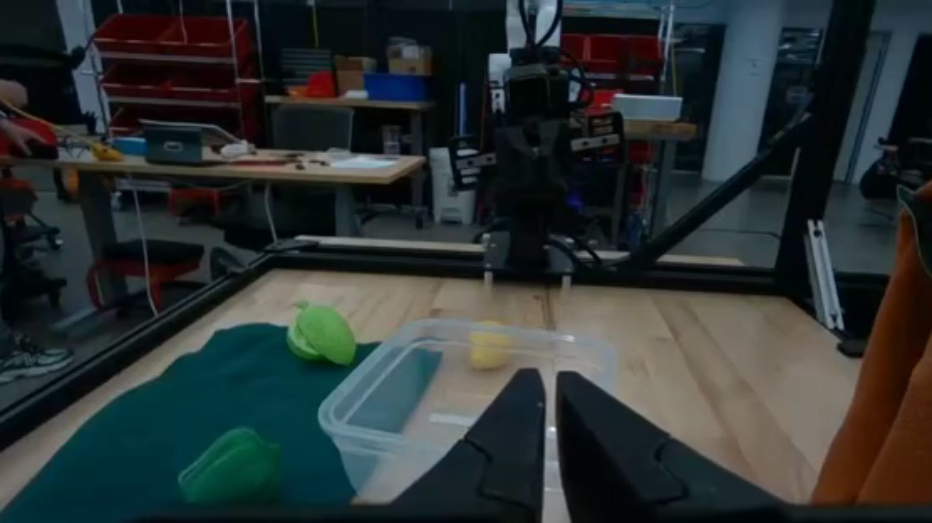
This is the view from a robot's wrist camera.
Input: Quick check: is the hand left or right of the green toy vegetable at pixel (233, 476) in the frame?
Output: right
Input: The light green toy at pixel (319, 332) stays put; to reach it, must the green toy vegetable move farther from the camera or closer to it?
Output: farther
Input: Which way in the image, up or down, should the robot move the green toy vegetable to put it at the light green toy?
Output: up
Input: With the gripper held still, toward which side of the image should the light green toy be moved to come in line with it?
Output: right
